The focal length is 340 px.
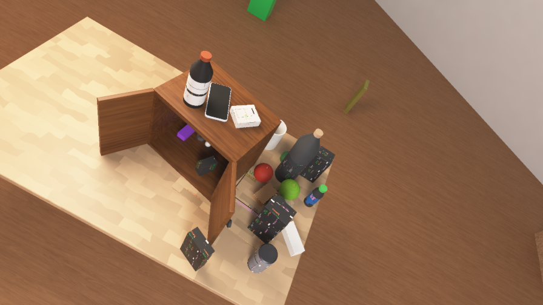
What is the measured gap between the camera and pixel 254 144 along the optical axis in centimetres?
105.9

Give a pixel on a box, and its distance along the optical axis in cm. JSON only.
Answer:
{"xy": [196, 249], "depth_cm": 98.1}

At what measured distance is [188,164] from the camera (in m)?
1.25

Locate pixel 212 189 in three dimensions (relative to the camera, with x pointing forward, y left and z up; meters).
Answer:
(1.236, 0.216, -0.134)

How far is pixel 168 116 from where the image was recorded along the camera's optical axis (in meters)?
1.22

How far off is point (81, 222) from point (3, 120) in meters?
0.71

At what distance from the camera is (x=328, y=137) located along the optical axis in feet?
8.62

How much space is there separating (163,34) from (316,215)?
1.76 metres

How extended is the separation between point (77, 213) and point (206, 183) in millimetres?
420

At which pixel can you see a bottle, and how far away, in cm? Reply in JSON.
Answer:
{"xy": [198, 81], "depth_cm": 95.4}

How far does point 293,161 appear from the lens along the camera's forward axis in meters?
1.27

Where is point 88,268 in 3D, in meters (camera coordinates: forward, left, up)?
(1.570, 0.848, -0.542)

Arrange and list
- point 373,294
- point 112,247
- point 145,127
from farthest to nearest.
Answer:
1. point 373,294
2. point 112,247
3. point 145,127

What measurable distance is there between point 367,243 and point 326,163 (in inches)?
44.60

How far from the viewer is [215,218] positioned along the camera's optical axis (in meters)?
1.08

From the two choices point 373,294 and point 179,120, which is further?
point 373,294

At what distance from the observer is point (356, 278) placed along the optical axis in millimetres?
2051

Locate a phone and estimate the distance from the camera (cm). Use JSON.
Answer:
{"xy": [218, 102], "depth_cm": 108.7}

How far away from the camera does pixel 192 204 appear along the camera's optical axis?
1.19 metres

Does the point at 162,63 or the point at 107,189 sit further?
the point at 162,63
